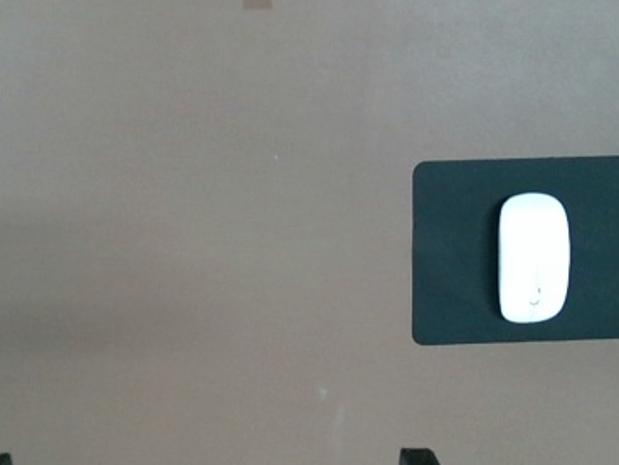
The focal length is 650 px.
Operator: Hey, how wide's the white mouse located at column 535, row 233? Round it.
Robot: 6 cm.
Operator: Guess how far the white mouse located at column 535, row 233 is from the lens. Round it.
Robot: 54 cm.
Operator: how long is the white mouse located at column 535, row 233
Round it.
Robot: 11 cm.
